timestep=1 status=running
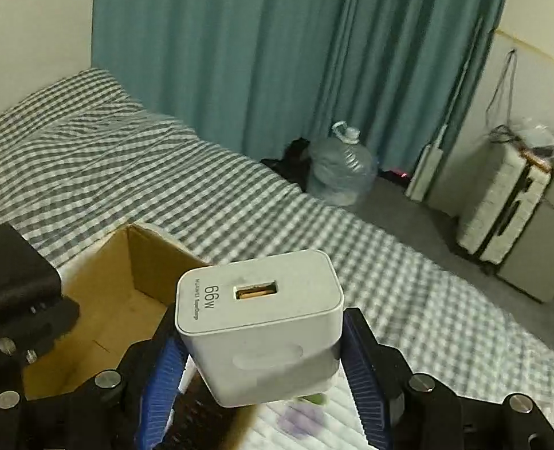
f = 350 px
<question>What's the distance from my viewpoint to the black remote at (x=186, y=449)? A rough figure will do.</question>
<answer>27 cm.</answer>
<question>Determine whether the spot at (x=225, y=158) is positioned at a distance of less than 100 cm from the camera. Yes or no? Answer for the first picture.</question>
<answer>Yes.</answer>
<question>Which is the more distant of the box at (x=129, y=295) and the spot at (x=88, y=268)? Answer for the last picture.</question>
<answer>The box at (x=129, y=295).</answer>
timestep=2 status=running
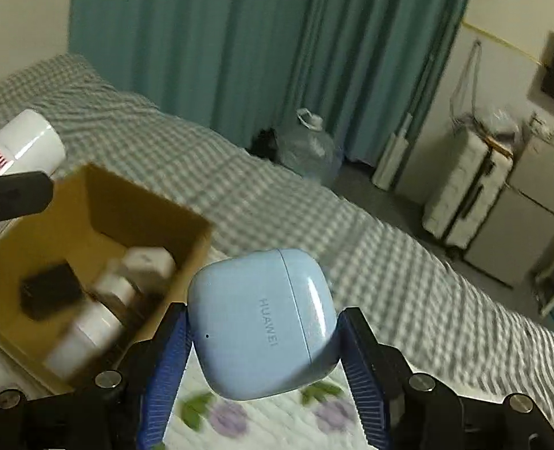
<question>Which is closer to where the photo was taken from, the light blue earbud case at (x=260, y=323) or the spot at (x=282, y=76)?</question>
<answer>The light blue earbud case at (x=260, y=323).</answer>
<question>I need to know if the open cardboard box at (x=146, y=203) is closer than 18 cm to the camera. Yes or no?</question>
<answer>No.</answer>
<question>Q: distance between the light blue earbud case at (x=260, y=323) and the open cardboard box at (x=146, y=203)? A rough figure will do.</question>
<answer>31 cm.</answer>
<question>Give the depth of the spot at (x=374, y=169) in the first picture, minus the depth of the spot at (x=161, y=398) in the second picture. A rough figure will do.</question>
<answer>164 cm.</answer>
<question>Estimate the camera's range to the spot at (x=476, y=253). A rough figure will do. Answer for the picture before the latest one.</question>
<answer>164 cm.</answer>
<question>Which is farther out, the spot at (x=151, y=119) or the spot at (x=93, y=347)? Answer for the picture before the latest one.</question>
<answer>The spot at (x=151, y=119).</answer>
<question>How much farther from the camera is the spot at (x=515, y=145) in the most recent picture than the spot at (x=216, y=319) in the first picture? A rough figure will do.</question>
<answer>130 cm.</answer>
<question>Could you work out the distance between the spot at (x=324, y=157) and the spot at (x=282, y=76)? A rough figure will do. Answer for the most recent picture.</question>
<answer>79 cm.</answer>
